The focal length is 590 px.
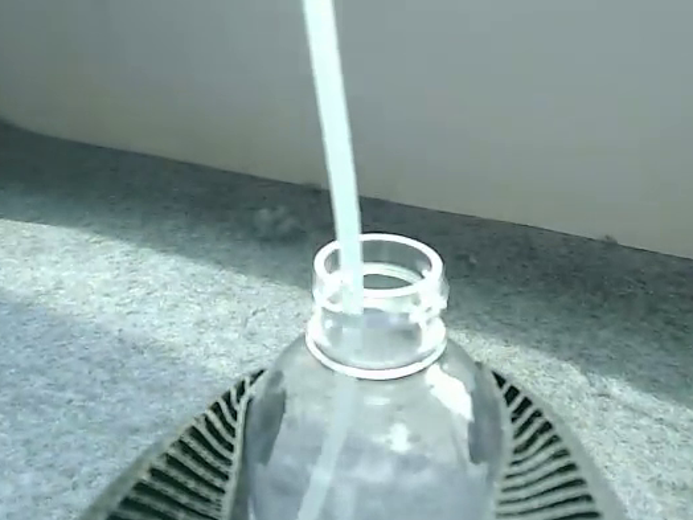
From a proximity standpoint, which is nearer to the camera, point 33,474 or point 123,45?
point 33,474

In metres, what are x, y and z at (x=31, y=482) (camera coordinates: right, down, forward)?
(-0.137, 0.097, 0.262)

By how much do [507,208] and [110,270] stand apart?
299mm

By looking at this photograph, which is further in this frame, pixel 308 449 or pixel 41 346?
pixel 41 346

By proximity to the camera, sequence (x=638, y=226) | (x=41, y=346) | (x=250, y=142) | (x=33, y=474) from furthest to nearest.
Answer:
(x=250, y=142)
(x=638, y=226)
(x=41, y=346)
(x=33, y=474)

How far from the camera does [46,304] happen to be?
1.239 ft

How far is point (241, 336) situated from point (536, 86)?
0.266 m

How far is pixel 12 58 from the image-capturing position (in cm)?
62.0

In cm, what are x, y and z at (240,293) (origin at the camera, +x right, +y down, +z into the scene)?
(-6.9, 2.2, 39.0)

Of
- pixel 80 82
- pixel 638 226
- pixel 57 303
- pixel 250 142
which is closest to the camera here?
pixel 57 303

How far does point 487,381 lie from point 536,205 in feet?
1.226

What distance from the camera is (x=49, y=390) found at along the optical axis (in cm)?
31.0

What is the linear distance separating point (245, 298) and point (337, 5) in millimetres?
234

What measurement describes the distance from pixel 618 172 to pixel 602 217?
3.6cm

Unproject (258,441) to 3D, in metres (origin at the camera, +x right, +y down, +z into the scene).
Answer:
(-0.015, 0.032, 0.105)

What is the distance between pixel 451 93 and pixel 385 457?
392 mm

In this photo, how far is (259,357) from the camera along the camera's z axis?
33.3 centimetres

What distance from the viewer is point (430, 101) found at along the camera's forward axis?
0.456m

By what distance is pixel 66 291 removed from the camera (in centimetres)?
39.2

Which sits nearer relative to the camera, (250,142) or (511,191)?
(511,191)

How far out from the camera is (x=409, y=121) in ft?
1.543

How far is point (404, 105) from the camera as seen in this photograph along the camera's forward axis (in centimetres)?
46.7

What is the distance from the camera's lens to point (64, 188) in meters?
0.533
